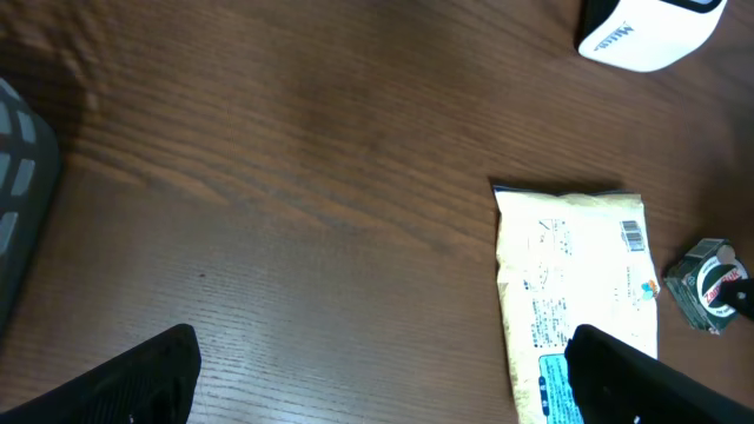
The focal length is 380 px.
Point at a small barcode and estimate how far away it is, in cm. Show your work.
Location: (632, 230)
Edge pixels: (630, 220), (636, 251)
Size in the image = sqrt((636 - 630)**2 + (251 - 220)**2) = 32 px
True size ~ 2.5 cm
Depth = focal length * true size / size in the image = 380 * 2.5 / 32 = 29.7 cm
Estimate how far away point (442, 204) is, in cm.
31.6
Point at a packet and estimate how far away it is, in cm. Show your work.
Location: (577, 278)
Edge pixels: (500, 305), (653, 300)
Size in the image = sqrt((653 - 500)**2 + (305 - 300)**2) = 153 px
True size ~ 11.7 cm
Depth = focal length * true size / size in the image = 380 * 11.7 / 153 = 29.1 cm
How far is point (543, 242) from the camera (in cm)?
30.0
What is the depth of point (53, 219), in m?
0.259
